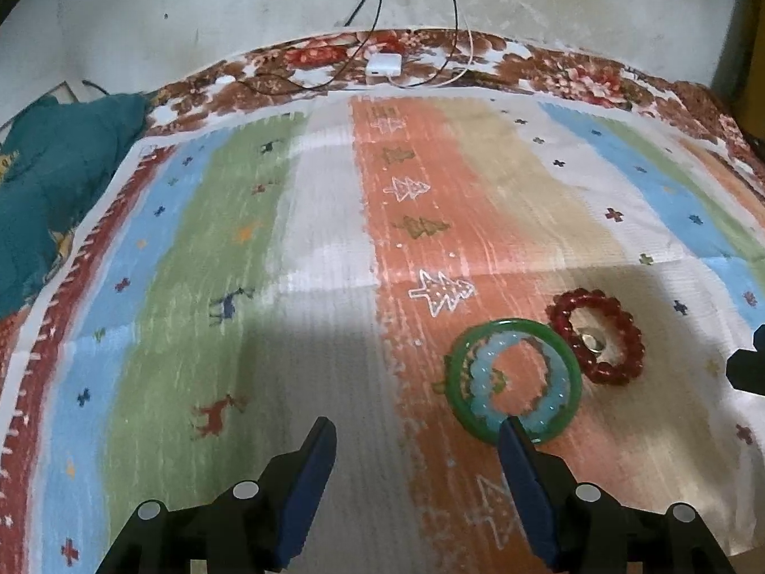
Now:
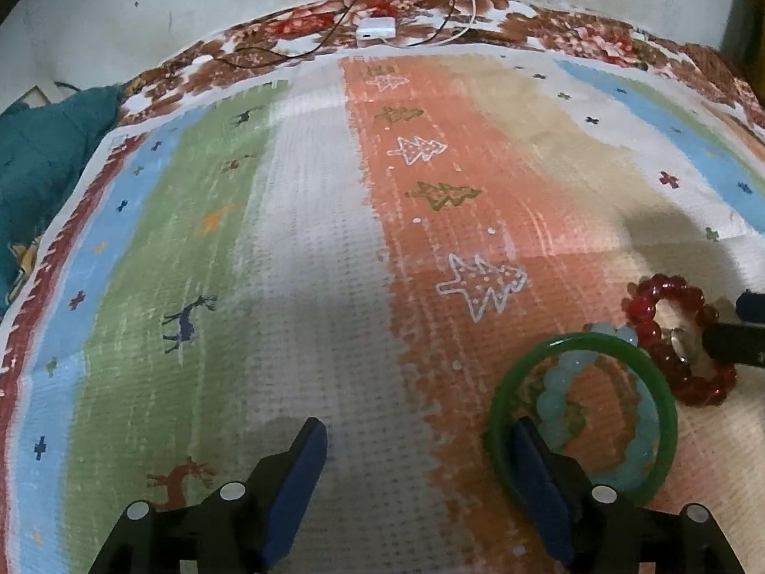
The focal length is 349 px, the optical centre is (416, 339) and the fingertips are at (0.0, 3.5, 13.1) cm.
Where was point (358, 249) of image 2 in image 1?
[357, 262]
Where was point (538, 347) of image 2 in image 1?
[475, 332]
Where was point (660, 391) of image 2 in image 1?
[570, 369]
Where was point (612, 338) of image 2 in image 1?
[534, 330]
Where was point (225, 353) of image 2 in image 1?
[258, 327]
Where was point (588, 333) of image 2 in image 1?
[514, 326]
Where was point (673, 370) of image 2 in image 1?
[582, 356]
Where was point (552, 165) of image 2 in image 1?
[511, 202]
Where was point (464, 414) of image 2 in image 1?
[421, 372]
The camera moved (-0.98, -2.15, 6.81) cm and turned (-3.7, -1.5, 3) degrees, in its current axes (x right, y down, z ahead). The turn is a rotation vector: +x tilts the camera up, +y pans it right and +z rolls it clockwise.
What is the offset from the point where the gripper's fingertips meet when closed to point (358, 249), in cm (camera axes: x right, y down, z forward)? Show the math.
Same point in image 1: (357, 262)
Lens distortion: small
With the camera's turn undone = (357, 262) rotated by (3.7, 1.5, -3) degrees = (361, 241)
Shift in y = 241 − 249 = -8 px, too small to triangulate
Depth by eye ≈ 16.4 cm
Right of the camera ≈ -2.8 cm
Down from the camera ≈ -4.4 cm
From the fingertips = (right, down, depth) − fingertips = (-2.8, -4.4, 16.4) − (0.0, 3.5, 13.1) = (-2.8, -7.9, 3.3) cm
If I closed now, would that point be between the fingertips? no
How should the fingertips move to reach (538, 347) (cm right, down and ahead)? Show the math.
Same point in image 1: (475, 332)
Lens distortion: too large to triangulate
Depth by eye ≈ 12.8 cm
Right of the camera ≈ 4.7 cm
Down from the camera ≈ 0.3 cm
From the fingertips = (right, down, depth) − fingertips = (4.7, 0.3, 12.8) − (0.0, 3.5, 13.1) = (4.7, -3.2, -0.3) cm
If I closed now, would that point be between the fingertips? no
